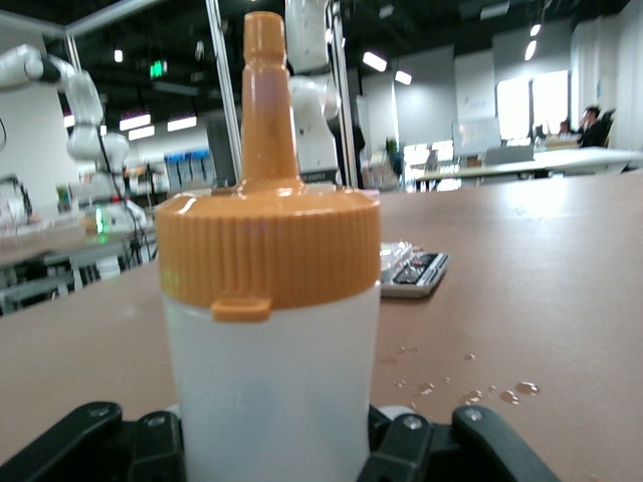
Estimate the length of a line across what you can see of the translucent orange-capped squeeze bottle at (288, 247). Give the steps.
Real size ≈ 4.7 cm
Opposite edges: (159, 247), (379, 247)
Apparent size = 379 - 159 = 220 px
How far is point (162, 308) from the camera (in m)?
0.534
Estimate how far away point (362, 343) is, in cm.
8.8
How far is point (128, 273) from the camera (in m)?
0.772
